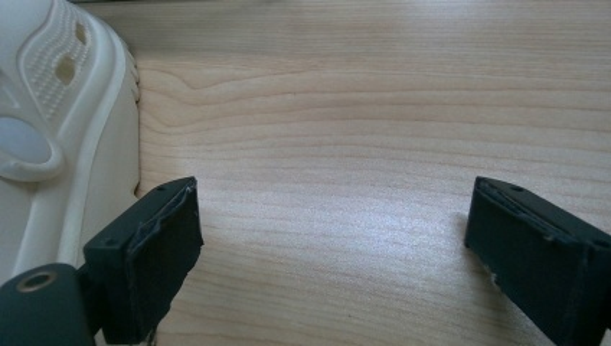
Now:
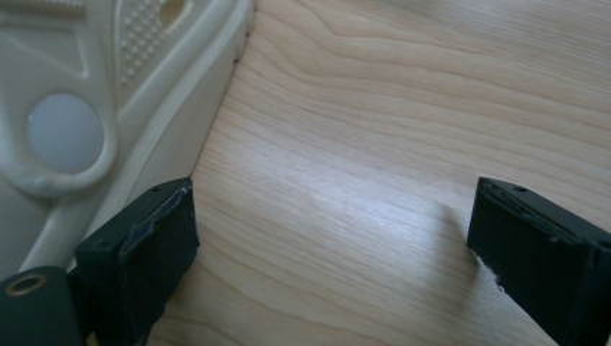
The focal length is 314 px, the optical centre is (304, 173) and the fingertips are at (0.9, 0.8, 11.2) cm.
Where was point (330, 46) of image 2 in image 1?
[189, 100]
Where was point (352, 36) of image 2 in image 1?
[206, 87]
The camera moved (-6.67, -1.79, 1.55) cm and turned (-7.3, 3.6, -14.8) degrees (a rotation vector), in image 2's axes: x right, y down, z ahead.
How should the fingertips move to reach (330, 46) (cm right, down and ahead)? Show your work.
In image 1: (189, 100)
Lens distortion: small
Without the rotation = (189, 100) rotated by (7.3, -3.6, 14.8) degrees = (190, 22)
Parallax in x = 190 - 330 = -140 px
Pixels from centre = 190 - 304 = -114 px
Depth = (focal length · move right - pixels from centre · move ahead) / parallax = (314 · (-6.67) - (-114) · 1.55) / (-140) = (-2094.38 - (-176.7)) / (-140) = -1917.68 / (-140) = 13.7 cm
Right of the camera = (x - centre x) · depth / focal length = (330 - 304) · 13.7 / 314 = 1.1 cm
Down from the camera = (y - centre y) · depth / focal length = (46 - 173) · 13.7 / 314 = -5.5 cm
From the fingertips = (right, down, depth) - fingertips = (1.1, -5.5, 13.7) - (0.9, 0.8, 11.2) = (0.2, -6.3, 2.5) cm
Between the fingers? no
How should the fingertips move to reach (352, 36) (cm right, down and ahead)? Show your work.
In image 1: (206, 87)
Lens distortion: small
Without the rotation = (206, 87) rotated by (7.3, -3.6, 14.8) degrees = (211, 13)
Parallax in x = 211 - 352 = -141 px
Pixels from centre = 211 - 304 = -93 px
Depth = (focal length · move right - pixels from centre · move ahead) / parallax = (314 · (-6.67) - (-93) · 1.55) / (-141) = (-2094.38 - (-144.15)) / (-141) = -1950.23 / (-141) = 13.8 cm
Right of the camera = (x - centre x) · depth / focal length = (352 - 304) · 13.8 / 314 = 2.1 cm
Down from the camera = (y - centre y) · depth / focal length = (36 - 173) · 13.8 / 314 = -6.0 cm
From the fingertips = (right, down, depth) - fingertips = (2.1, -6.0, 13.8) - (0.9, 0.8, 11.2) = (1.2, -6.8, 2.6) cm
Between the fingers? no
